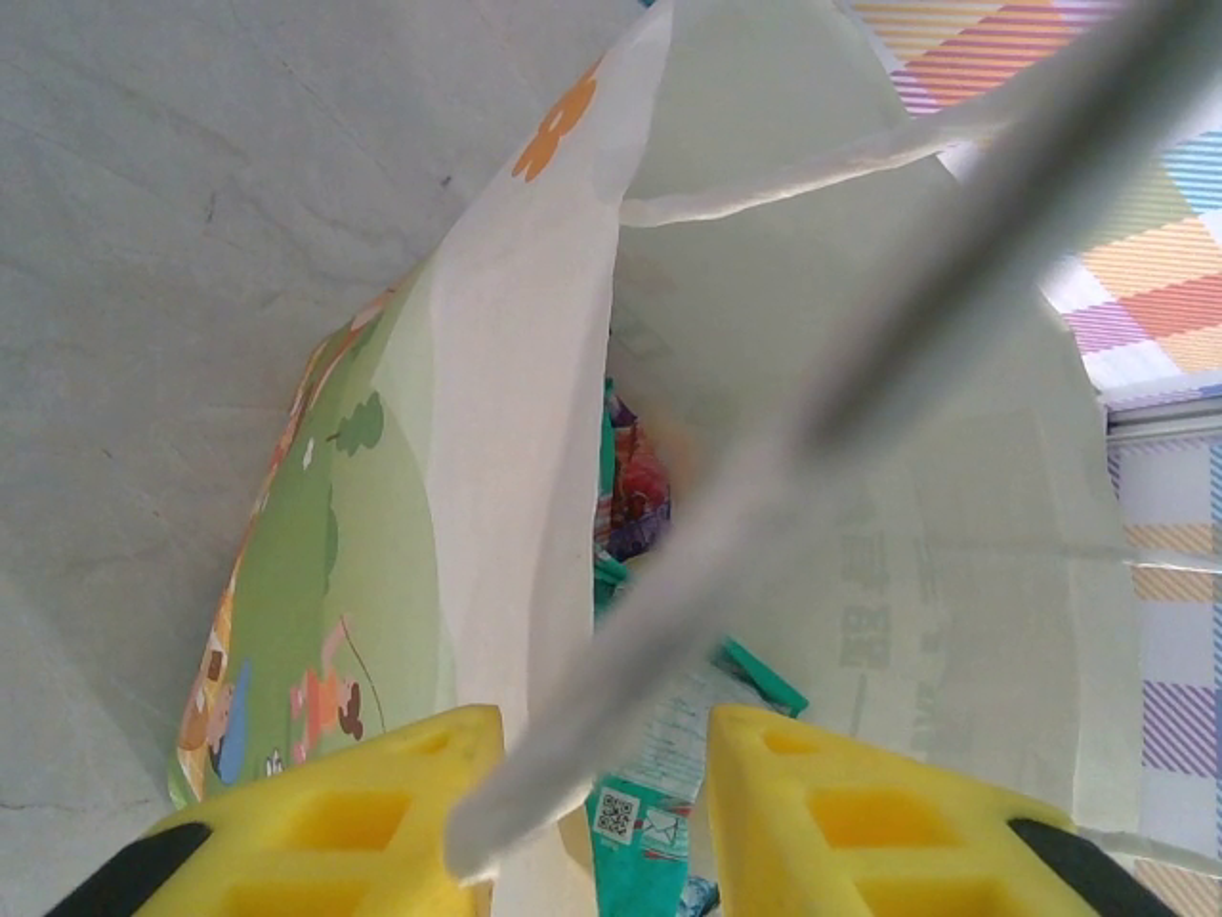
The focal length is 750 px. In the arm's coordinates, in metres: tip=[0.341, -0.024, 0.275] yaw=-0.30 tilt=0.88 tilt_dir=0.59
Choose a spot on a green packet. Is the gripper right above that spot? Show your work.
Green packet: pixel (638, 810)
Where the gripper would land: (207, 648)
Offset right in the picture ≈ 0.079 m
Offset up in the picture ≈ -0.038 m
Picture right, in the arm's axes = (cos(yaw), sin(yaw)) = (cos(-0.30), sin(-0.30)) = (0.955, -0.296)
Picture up, in the arm's axes = (-sin(yaw), cos(yaw)) = (0.296, 0.955)
Move = offset right × picture right + offset up × picture up = 0.079 × (0.955, -0.296) + (-0.038) × (0.296, 0.955) = (0.064, -0.060) m
New position = tip + move = (0.341, -0.024) + (0.064, -0.060) = (0.405, -0.084) m
Length of the move = √(0.064² + (-0.060)²) = 0.088 m
Lined up (within 0.02 m)? 0.088 ≥ 0.02, so no
